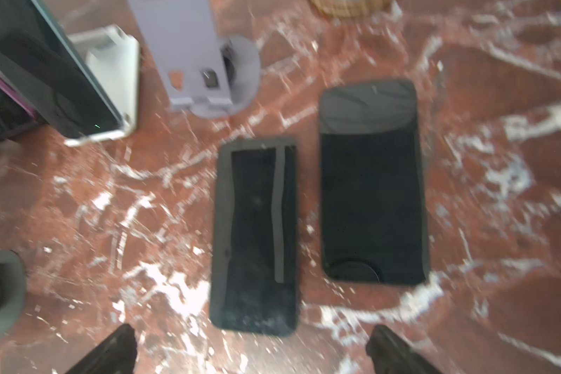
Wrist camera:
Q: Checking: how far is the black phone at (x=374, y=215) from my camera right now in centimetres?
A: The black phone at (x=374, y=215) lies at roughly 17.5 centimetres from the camera.
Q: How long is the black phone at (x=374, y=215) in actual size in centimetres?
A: The longest measurement of the black phone at (x=374, y=215) is around 14.5 centimetres.
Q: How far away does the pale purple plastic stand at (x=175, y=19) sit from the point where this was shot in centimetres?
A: The distance from the camera to the pale purple plastic stand at (x=175, y=19) comes out to 16.2 centimetres.
